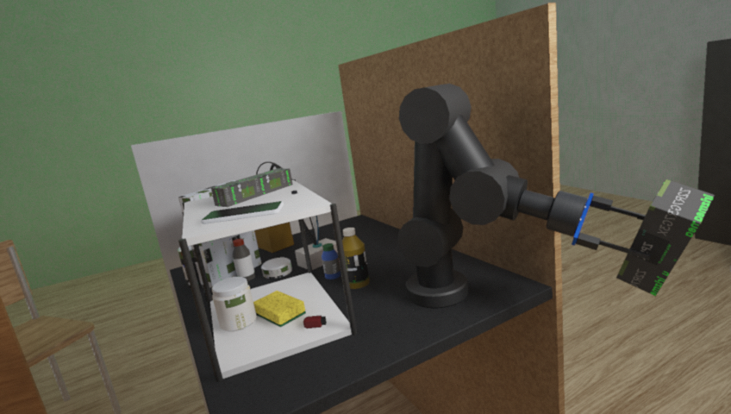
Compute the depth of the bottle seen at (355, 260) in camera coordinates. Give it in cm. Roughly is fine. 108cm.
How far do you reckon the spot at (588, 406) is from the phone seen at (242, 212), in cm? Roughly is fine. Roughly 155cm.
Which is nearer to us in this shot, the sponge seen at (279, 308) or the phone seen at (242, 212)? The phone, it seems.
